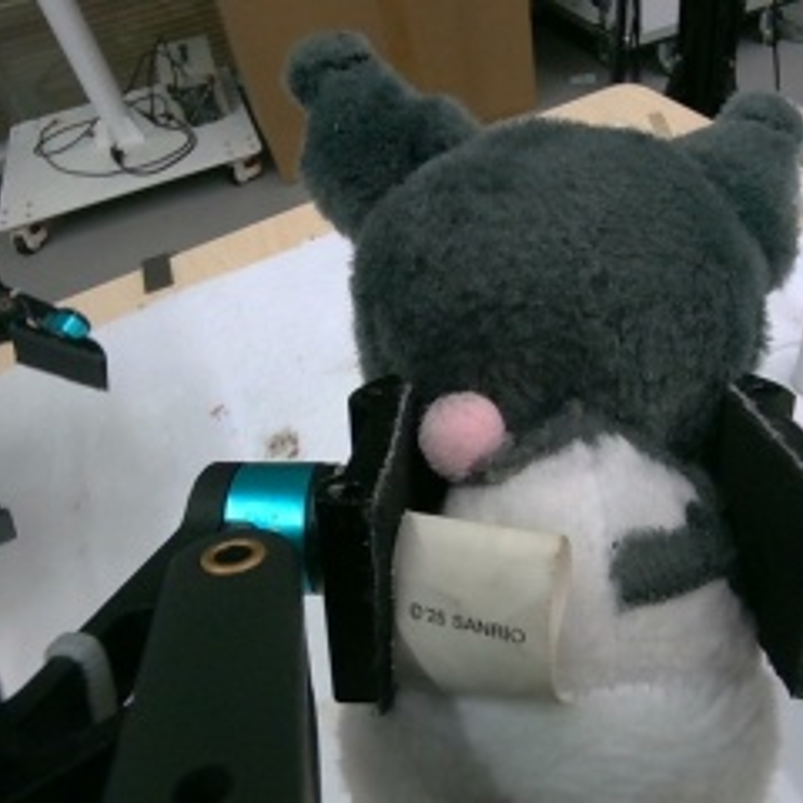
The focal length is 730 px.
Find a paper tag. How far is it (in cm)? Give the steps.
Pixel: (480, 573)
Edge pixels: (476, 695), (484, 528)
Apparent size = √((484 − 476)² + (695 − 528)²) = 167 px
Real size ≈ 1.7 cm
Depth = focal length × real size / apparent size = 730 × 1.7 / 167 = 7.4 cm
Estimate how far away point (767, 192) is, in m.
0.098
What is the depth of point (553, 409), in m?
0.081
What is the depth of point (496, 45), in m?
1.833
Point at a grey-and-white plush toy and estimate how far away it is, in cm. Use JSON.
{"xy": [550, 289], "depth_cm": 7.9}
